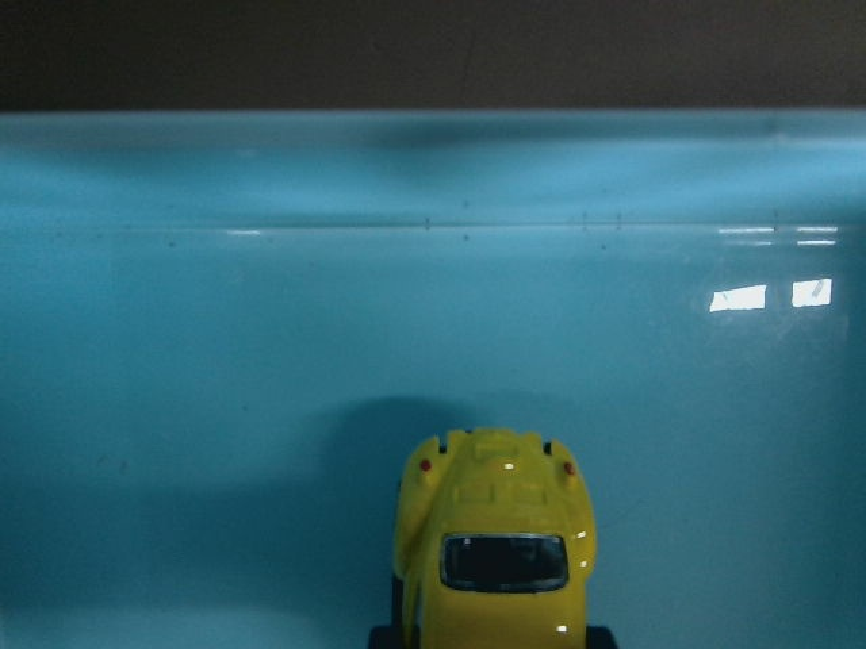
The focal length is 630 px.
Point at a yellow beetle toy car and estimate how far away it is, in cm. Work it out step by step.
Pixel: (494, 530)
Edge pixels: (395, 538), (594, 538)
Size in pixels = 594 - 395 = 199 px
Real size: about 4.2 cm
Distance from the camera = focal length * real size / size in pixels = 630 * 4.2 / 199 = 13.3 cm
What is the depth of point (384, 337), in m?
0.174
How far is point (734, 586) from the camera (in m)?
0.185
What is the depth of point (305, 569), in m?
0.182
